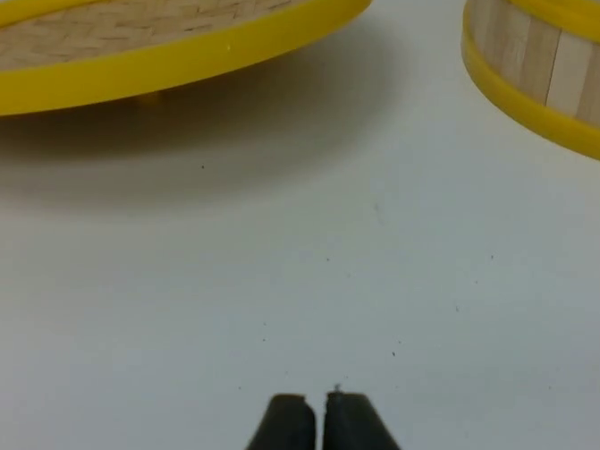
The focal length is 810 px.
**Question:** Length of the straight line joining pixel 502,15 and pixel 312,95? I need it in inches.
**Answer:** 4.2 in

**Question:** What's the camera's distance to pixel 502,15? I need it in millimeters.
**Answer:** 404 mm

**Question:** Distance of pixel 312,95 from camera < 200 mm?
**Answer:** nope

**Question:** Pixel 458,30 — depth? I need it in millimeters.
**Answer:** 499 mm

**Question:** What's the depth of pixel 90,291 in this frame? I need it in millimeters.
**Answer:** 328 mm

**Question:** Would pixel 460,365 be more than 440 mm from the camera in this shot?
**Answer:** nope

